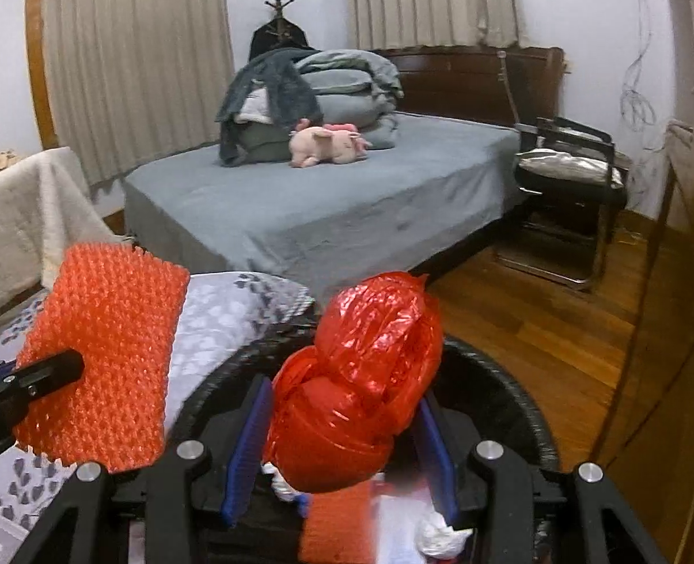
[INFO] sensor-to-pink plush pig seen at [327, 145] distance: 126.2 centimetres
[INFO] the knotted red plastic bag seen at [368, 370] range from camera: 10.1 centimetres
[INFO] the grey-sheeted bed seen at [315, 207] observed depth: 91.6 centimetres
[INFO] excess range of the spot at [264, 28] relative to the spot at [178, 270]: 214.9 centimetres
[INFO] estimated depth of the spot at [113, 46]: 166.8 centimetres
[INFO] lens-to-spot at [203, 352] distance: 39.4 centimetres
